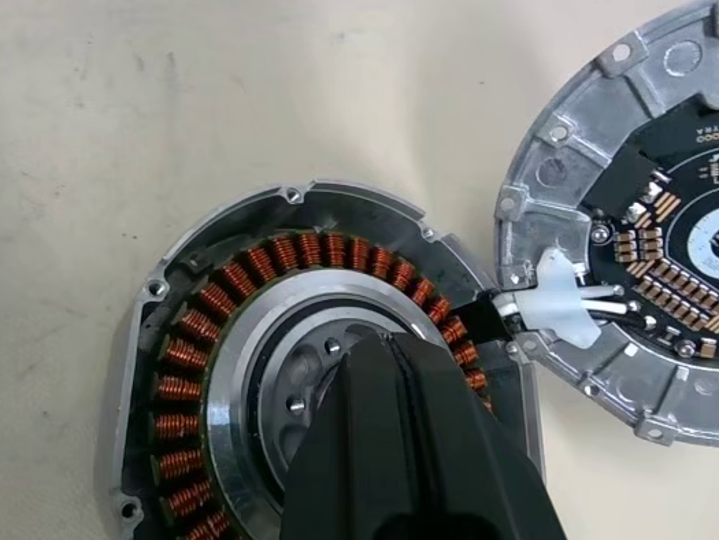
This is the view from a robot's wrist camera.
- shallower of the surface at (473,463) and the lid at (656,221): The surface at (473,463)
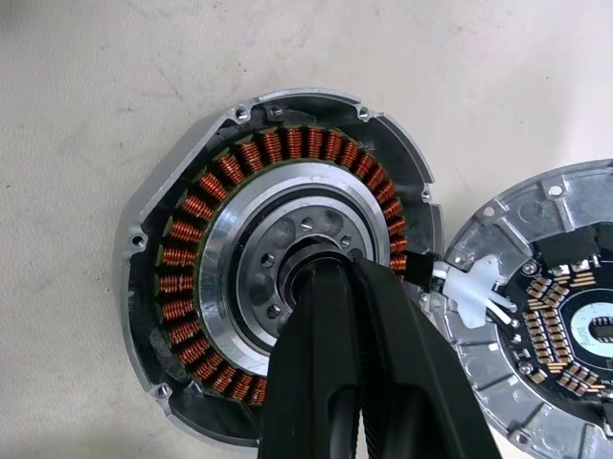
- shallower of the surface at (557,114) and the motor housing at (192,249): The motor housing at (192,249)
